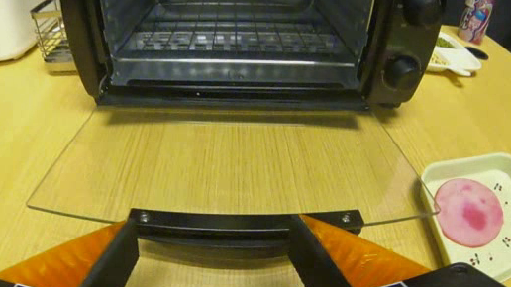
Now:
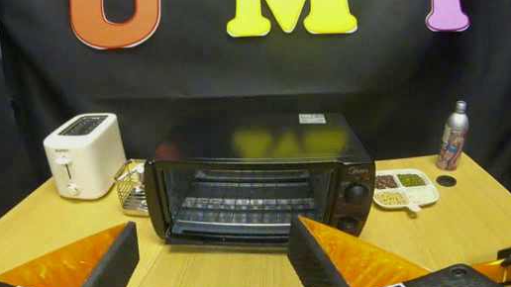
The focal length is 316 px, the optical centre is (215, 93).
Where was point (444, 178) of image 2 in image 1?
[473, 50]
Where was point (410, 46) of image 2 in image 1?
out of view
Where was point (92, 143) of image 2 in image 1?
out of view
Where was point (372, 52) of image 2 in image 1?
out of view
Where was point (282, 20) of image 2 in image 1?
out of view
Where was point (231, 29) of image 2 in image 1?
out of view
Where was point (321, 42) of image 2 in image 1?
out of view
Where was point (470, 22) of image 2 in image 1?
out of view
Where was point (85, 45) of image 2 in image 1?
out of view
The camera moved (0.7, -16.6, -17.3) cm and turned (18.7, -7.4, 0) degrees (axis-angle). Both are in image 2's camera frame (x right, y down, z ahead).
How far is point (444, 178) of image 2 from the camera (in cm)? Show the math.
Match in image 1: (473, 50)
Lens distortion: too large to triangulate
Depth by eye ≈ 53.8 cm
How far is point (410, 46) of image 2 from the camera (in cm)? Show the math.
Match in image 1: out of view, so can't triangulate
Depth by eye ≈ 69.6 cm
